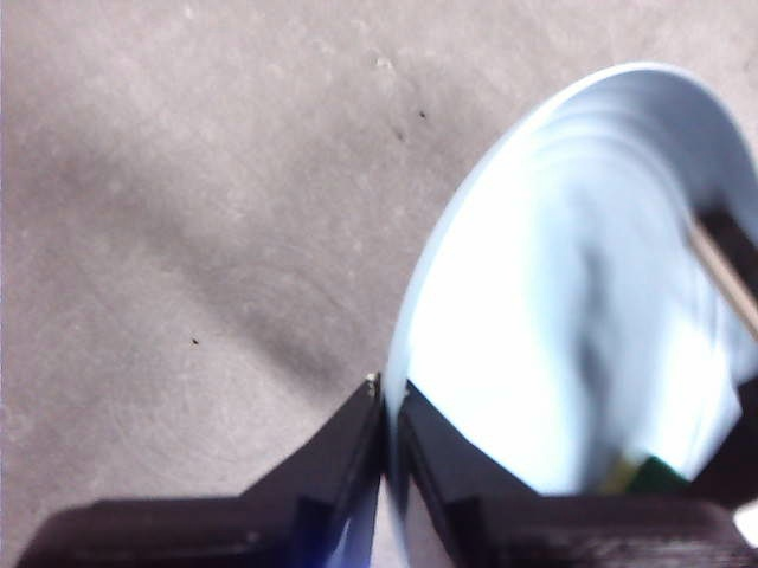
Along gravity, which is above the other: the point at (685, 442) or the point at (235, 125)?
point at (685, 442)
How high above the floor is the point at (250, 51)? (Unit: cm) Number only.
0.0
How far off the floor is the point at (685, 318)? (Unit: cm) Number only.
9.6
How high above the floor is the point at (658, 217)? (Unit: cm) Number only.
10.9
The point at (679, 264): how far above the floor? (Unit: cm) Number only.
10.1
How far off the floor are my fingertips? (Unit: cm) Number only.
13.6
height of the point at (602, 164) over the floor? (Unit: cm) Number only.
12.1
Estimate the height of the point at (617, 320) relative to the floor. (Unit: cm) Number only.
10.0
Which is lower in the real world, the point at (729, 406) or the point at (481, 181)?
point at (729, 406)
